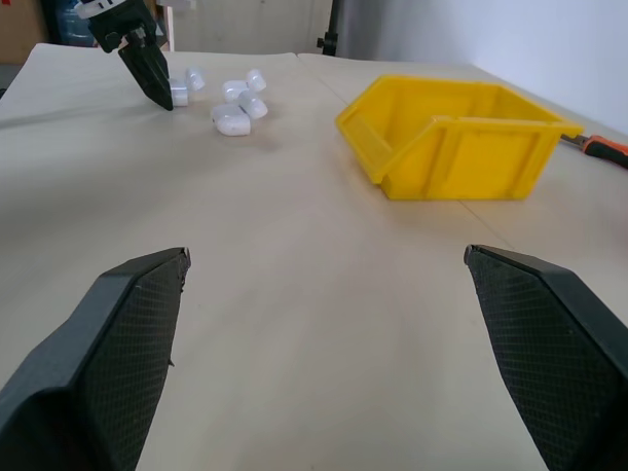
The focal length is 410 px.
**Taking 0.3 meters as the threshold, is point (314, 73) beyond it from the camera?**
yes

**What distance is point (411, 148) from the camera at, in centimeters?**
32.7 centimeters

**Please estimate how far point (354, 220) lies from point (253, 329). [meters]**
0.148 meters

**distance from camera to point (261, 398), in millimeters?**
193 millimeters

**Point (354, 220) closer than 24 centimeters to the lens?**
no

